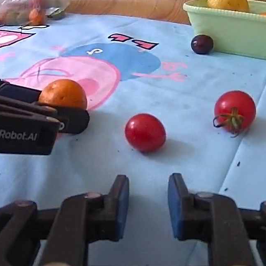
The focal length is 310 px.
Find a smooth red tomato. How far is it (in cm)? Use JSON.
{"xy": [145, 132], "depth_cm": 18.5}
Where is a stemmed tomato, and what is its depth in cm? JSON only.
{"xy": [235, 111], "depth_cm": 19.6}
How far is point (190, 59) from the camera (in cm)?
33.4
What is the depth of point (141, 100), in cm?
25.4
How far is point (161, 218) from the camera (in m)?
0.15
